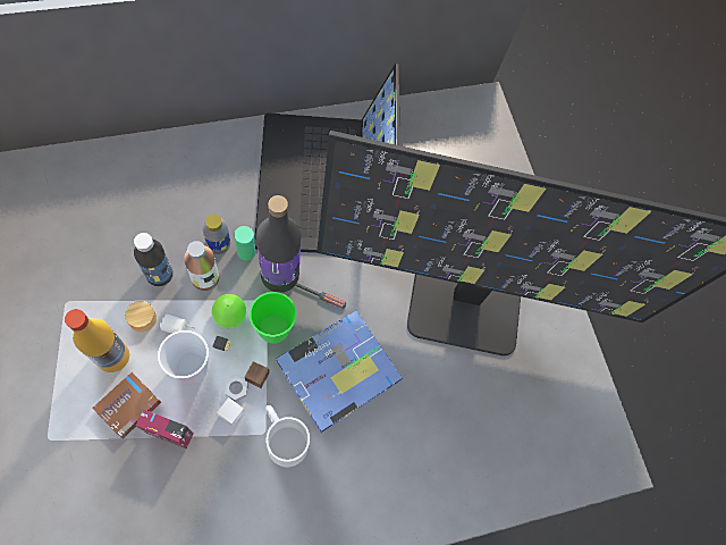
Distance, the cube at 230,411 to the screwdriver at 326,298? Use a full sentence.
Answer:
The actual distance between the cube at 230,411 and the screwdriver at 326,298 is close to 28.0 centimetres.
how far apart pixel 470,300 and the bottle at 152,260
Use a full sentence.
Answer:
Measured point to point, pixel 470,300 and the bottle at 152,260 are 60.4 centimetres apart.
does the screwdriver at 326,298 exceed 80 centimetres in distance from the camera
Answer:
yep
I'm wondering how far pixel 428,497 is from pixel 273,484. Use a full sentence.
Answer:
Measured in 3D, the distance from pixel 273,484 to pixel 428,497 is 27.6 centimetres.
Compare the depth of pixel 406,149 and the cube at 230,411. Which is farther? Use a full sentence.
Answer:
Of pixel 406,149 and the cube at 230,411, the one sitting further away is the cube at 230,411.
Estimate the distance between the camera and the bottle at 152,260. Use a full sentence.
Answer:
The bottle at 152,260 has a depth from the camera of 115.0 centimetres.
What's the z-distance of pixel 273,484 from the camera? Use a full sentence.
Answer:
The range from the camera to pixel 273,484 is 114.3 centimetres.
